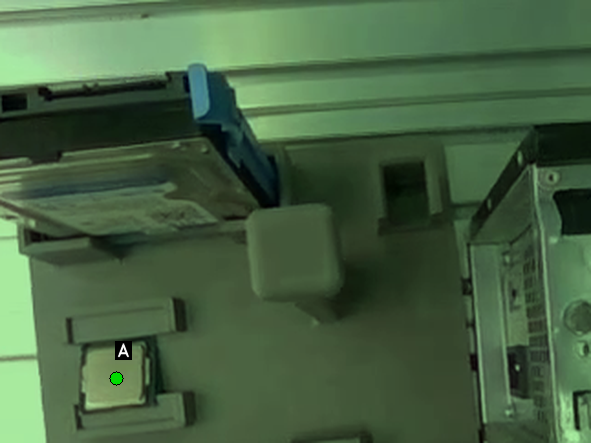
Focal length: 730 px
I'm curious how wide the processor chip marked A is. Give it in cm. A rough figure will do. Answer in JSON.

{"value_cm": 4}

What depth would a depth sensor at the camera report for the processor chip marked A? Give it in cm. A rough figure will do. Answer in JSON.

{"value_cm": 36}

